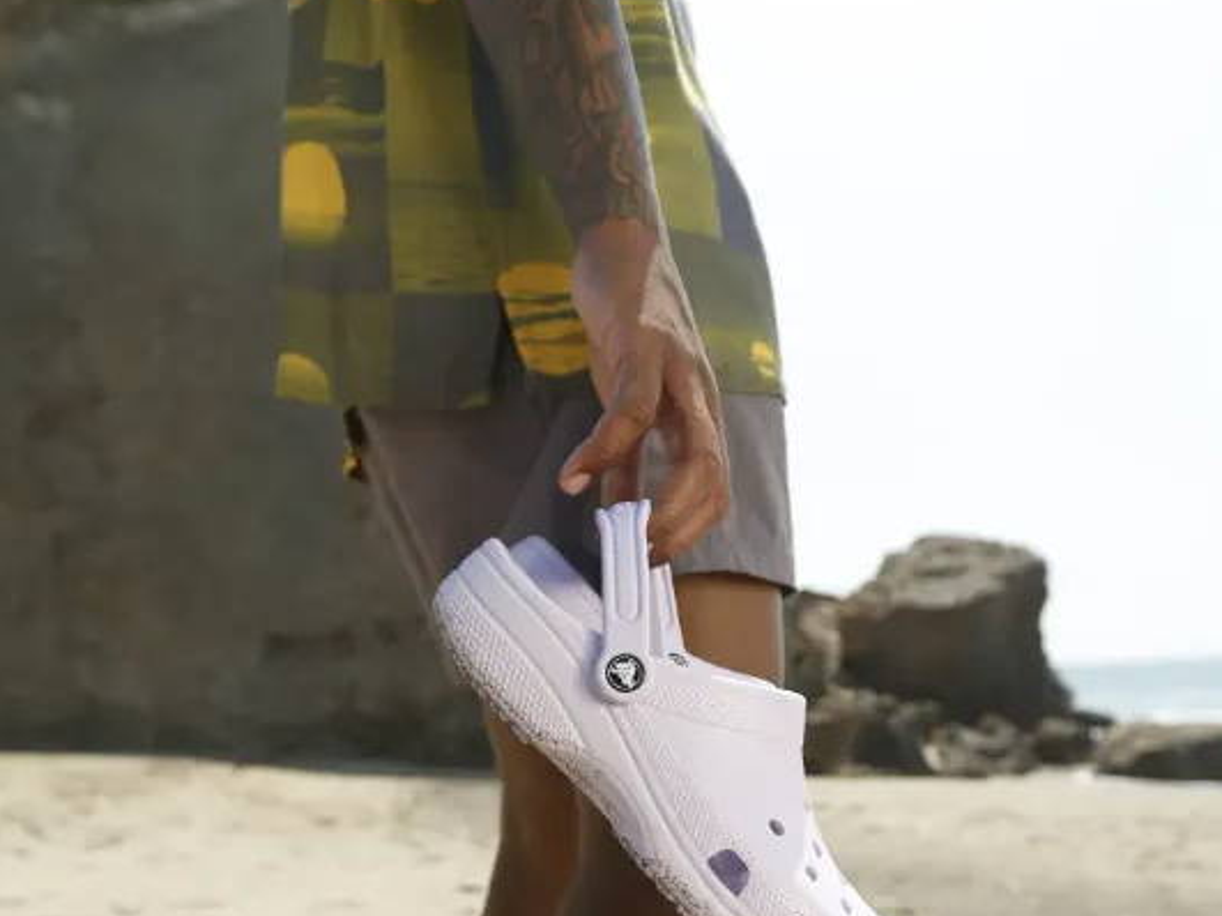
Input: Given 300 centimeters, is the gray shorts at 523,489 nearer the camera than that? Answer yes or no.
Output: Yes.
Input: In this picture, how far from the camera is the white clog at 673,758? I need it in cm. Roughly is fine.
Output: 128 centimeters.
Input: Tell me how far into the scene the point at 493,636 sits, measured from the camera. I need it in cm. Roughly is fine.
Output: 128 centimeters.
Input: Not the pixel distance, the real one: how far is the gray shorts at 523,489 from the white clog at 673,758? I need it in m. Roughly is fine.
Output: 0.21 meters.
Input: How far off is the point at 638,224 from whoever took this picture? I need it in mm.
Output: 1311 millimeters.
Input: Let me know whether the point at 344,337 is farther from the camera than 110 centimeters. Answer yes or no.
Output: Yes.
